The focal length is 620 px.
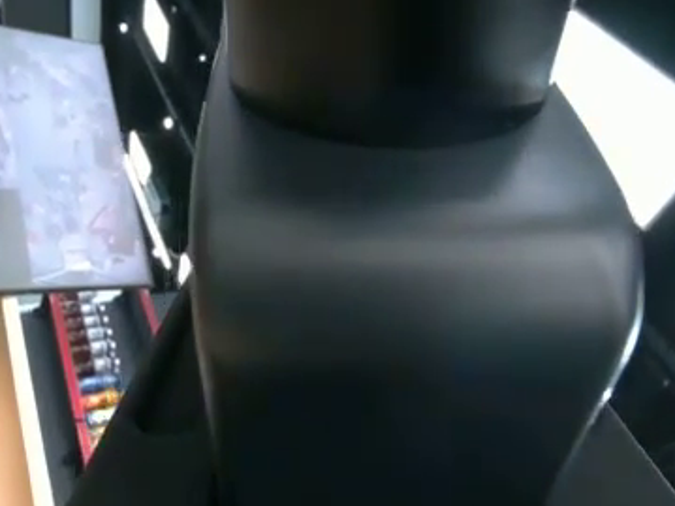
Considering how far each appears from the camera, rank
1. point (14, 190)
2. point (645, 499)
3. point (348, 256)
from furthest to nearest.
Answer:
1. point (14, 190)
2. point (645, 499)
3. point (348, 256)

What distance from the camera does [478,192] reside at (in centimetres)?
5.3

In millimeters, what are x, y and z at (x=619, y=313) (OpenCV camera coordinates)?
(25, 5, 56)

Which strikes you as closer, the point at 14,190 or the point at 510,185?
the point at 510,185

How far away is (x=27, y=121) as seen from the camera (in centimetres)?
88.0

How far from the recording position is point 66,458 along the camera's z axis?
1.946m

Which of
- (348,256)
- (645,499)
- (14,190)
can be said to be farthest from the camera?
(14,190)

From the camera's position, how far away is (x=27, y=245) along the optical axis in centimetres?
79.7

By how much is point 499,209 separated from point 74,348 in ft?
7.812

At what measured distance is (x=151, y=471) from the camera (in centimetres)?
7.3

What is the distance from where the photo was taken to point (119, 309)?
2.438 m

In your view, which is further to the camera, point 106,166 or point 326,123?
point 106,166

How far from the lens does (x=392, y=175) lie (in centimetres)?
5.3

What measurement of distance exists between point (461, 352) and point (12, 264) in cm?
84.1

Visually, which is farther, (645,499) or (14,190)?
(14,190)

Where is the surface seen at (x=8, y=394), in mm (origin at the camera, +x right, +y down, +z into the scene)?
(-400, 172, 717)

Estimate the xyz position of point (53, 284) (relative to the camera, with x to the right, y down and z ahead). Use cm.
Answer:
(-37.8, 4.3, 79.5)

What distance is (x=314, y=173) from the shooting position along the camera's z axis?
5.4cm

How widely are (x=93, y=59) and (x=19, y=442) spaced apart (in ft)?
2.075

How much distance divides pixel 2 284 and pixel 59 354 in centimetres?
155.5

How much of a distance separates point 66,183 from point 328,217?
3.007ft

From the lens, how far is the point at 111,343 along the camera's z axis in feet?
7.549

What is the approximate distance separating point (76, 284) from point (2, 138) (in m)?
0.241
